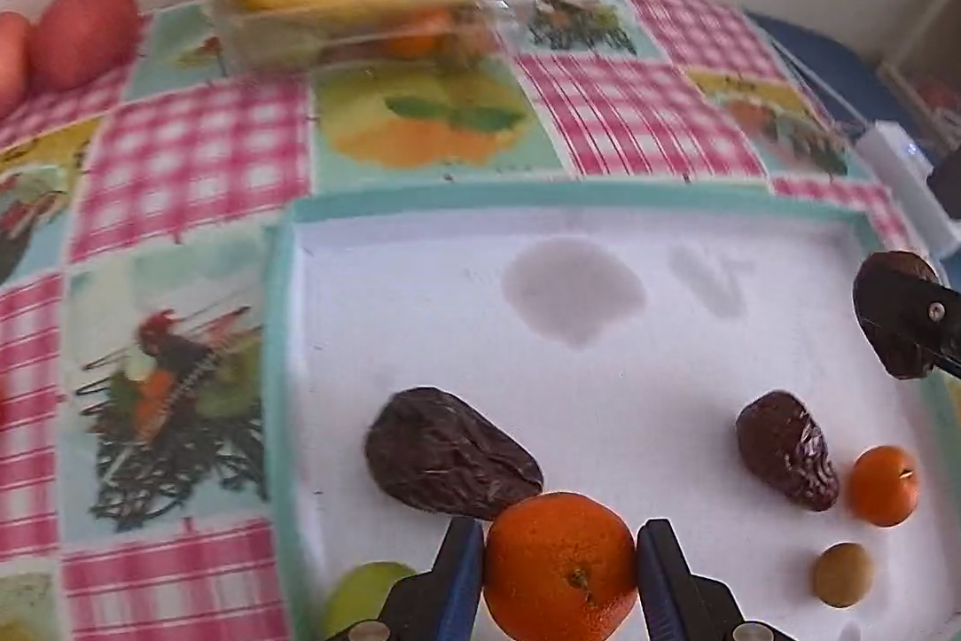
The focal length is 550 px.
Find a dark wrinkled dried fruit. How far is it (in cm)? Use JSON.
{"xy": [433, 454], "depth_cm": 14.5}
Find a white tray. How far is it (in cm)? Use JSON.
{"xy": [389, 298], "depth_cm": 19.3}
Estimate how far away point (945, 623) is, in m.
0.200
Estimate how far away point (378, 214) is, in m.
0.186
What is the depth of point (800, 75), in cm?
37.1
